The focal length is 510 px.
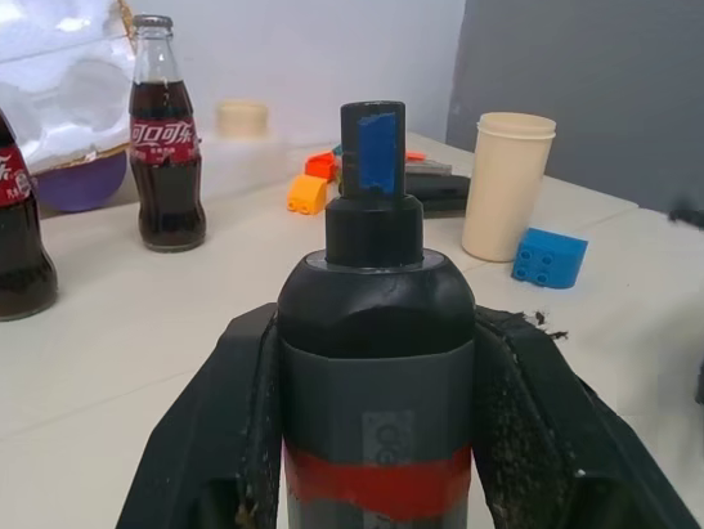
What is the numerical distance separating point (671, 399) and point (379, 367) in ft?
0.905

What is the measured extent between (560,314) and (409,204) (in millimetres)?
319

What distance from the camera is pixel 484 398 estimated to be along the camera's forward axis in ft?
0.263

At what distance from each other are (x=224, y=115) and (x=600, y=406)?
536 millimetres

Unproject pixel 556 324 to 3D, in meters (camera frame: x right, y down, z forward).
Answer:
(0.140, 0.042, 0.353)

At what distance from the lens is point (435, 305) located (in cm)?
7.6

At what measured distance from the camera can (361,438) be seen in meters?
0.077

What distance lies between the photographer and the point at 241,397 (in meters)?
0.065

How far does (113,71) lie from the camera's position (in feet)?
1.467

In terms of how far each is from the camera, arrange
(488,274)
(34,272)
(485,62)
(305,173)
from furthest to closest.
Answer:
1. (485,62)
2. (305,173)
3. (488,274)
4. (34,272)

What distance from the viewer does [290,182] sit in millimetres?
594

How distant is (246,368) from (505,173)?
0.370 m

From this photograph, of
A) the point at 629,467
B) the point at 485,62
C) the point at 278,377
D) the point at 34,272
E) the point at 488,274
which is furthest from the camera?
the point at 485,62

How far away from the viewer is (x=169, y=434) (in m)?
0.063

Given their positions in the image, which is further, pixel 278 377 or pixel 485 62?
pixel 485 62

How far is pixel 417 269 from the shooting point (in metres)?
0.080

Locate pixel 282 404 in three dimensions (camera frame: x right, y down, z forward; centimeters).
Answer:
(-1.2, 2.4, 8.4)

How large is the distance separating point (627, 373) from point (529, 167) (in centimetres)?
17.2

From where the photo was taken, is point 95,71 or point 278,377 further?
point 95,71

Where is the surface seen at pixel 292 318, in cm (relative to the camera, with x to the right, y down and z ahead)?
(-0.9, 0.9, 7.9)

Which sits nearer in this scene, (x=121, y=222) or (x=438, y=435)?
(x=438, y=435)

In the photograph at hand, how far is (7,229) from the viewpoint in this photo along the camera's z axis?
306 millimetres

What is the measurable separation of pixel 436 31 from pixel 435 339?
848mm
